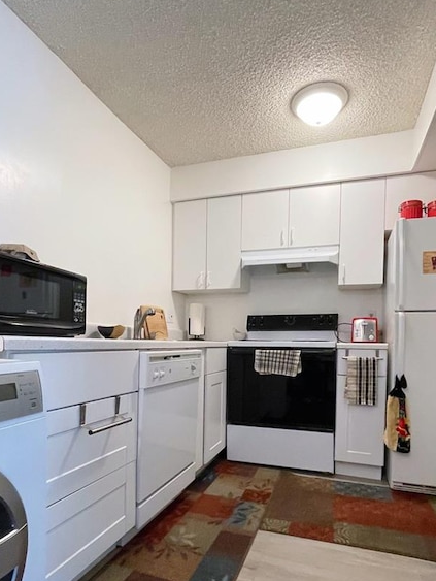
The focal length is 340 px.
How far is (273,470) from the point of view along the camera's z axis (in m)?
2.24

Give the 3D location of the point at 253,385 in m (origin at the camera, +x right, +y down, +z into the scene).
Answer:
(0.26, 0.72, 2.41)

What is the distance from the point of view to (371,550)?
1.31 metres

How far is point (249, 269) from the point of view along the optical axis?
3138 millimetres

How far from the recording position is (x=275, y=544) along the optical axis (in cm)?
135

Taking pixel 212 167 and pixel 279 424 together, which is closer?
pixel 279 424

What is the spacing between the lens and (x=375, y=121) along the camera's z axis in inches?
101

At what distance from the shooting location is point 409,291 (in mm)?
2114

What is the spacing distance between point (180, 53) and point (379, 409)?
7.75 ft

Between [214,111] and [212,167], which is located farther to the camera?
[212,167]

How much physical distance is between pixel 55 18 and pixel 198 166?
1478 millimetres

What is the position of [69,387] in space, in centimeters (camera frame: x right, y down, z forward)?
(-47, 32, 105)

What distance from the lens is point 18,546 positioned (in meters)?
0.62

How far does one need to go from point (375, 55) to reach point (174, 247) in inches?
74.6

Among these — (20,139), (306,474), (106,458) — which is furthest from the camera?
(306,474)

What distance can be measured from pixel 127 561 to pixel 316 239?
8.04ft

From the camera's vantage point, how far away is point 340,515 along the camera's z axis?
1.61 meters

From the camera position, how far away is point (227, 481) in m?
2.03

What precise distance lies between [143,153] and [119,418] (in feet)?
7.27

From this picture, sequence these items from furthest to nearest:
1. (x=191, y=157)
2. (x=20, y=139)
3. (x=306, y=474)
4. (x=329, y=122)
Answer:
(x=191, y=157), (x=329, y=122), (x=306, y=474), (x=20, y=139)

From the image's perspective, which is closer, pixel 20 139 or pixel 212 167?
pixel 20 139

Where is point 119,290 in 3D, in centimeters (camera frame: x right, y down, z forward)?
(-68, 4, 240)

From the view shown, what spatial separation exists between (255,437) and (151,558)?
1.23m
